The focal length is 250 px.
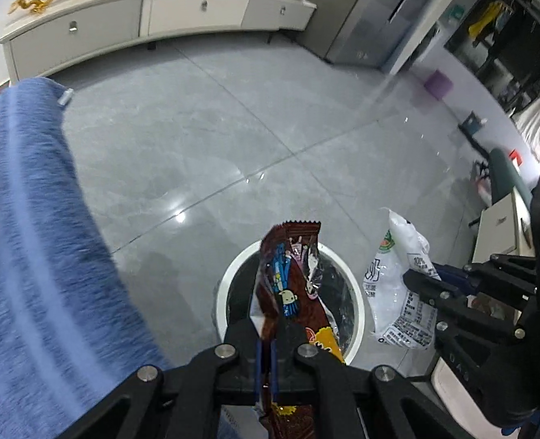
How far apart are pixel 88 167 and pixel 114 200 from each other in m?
0.162

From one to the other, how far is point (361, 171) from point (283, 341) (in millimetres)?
1002

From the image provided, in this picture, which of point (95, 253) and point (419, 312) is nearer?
point (95, 253)

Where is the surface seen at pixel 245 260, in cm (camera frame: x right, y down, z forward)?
(-3.5, 5.8, 35.6)

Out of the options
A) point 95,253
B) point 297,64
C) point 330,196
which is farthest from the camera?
point 297,64

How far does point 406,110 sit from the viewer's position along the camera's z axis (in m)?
1.634

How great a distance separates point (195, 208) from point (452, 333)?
63.7 cm

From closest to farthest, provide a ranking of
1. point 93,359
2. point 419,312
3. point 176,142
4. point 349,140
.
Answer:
point 93,359
point 419,312
point 176,142
point 349,140

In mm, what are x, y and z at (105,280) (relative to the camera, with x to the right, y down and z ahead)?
(-95, 34, 118)

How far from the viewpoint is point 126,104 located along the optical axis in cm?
75.6

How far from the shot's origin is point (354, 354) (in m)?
0.339

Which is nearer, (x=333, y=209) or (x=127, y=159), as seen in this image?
(x=127, y=159)

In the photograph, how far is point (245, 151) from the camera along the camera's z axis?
31.96 inches

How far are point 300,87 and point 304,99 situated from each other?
0.109 metres

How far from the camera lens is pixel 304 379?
0.069 metres

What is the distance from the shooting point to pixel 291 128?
0.960 m

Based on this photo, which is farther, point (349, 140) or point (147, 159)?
point (349, 140)

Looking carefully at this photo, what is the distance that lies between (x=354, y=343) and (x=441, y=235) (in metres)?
0.987

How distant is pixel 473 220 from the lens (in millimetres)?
1220

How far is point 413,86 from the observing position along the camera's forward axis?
223.0 cm

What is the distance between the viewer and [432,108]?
2130 mm

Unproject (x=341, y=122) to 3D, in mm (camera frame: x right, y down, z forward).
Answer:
(346, -477, 1124)

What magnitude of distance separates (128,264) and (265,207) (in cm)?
41.0
